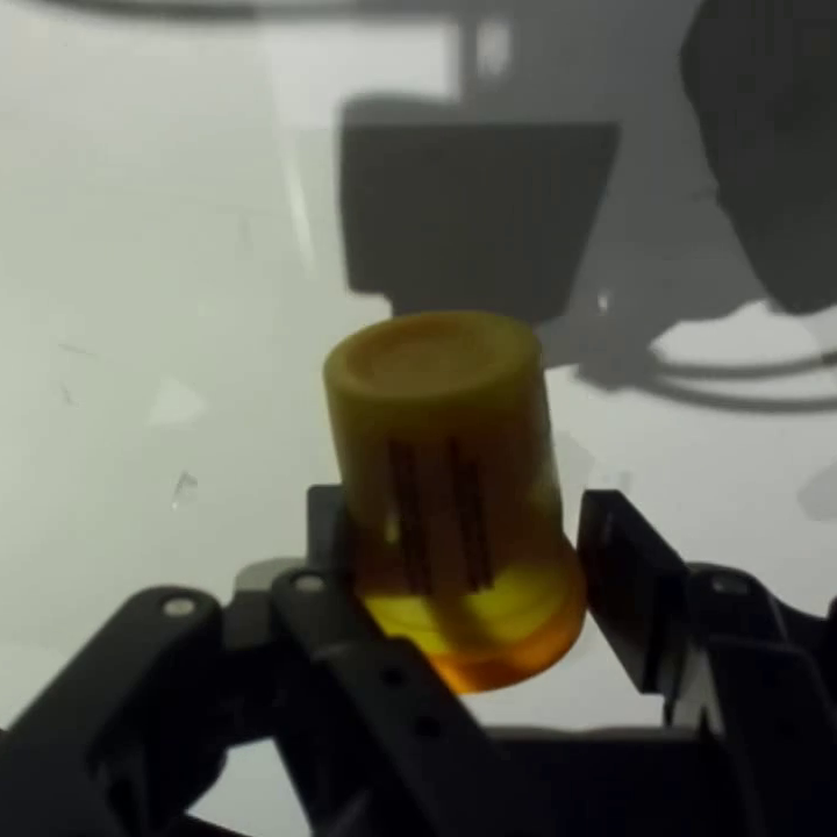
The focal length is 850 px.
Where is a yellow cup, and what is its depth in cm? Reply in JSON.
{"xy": [449, 478], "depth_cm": 13.9}
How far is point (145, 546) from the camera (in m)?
0.300
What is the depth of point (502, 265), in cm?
21.3
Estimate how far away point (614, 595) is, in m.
0.149
